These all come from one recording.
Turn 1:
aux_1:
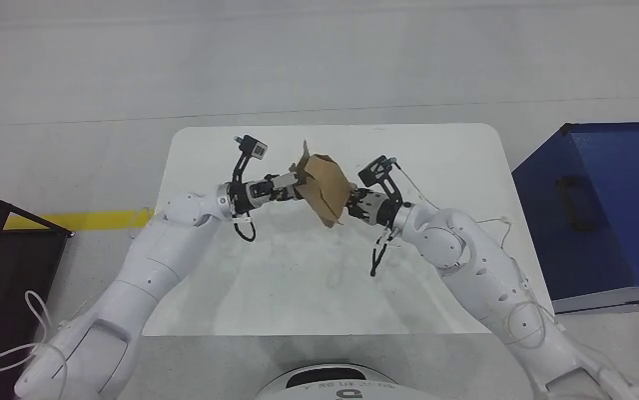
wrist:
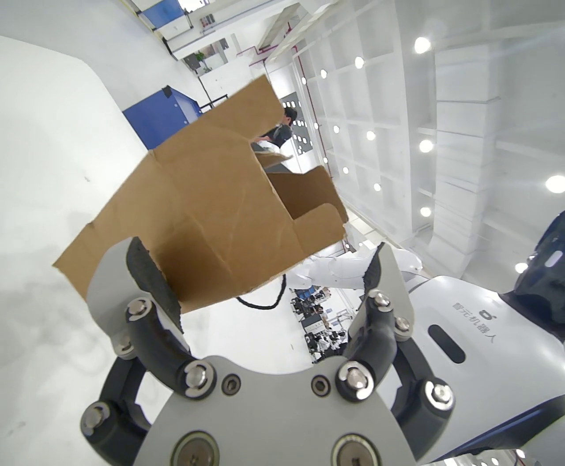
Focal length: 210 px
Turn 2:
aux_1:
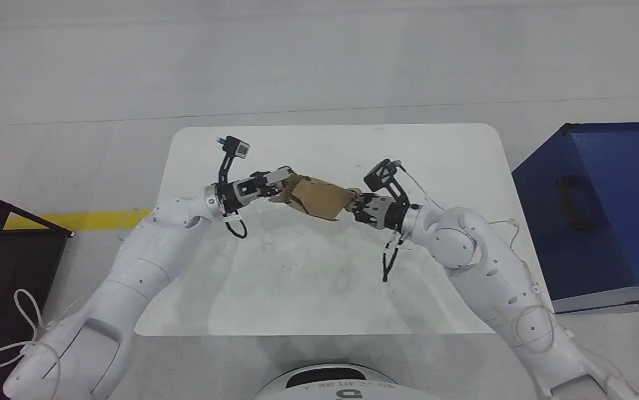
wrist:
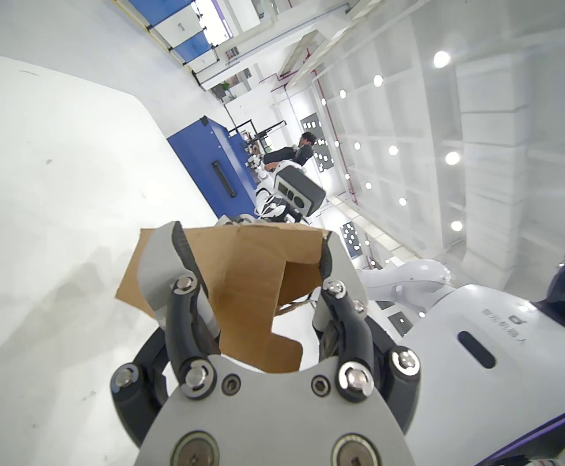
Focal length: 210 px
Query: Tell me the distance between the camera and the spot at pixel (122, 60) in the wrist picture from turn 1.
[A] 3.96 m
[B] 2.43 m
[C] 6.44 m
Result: B
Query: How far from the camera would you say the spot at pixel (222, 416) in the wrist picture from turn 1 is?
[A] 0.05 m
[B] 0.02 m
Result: A
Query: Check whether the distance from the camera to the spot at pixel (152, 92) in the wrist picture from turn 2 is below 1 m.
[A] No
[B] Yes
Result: A
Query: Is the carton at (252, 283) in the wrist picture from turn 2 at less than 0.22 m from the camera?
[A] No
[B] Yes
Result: B
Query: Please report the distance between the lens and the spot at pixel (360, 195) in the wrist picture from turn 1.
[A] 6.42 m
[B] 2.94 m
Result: A
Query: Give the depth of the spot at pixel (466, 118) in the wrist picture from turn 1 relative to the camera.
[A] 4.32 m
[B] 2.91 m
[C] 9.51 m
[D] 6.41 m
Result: B
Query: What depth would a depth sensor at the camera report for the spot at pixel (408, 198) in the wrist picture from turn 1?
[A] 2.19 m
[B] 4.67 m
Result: B
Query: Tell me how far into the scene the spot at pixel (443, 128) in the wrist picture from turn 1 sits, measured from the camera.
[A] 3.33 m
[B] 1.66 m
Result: A
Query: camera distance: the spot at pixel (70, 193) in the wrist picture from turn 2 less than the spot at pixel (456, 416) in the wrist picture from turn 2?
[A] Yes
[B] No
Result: A
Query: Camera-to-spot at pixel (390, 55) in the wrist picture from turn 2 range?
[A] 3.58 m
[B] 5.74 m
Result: A
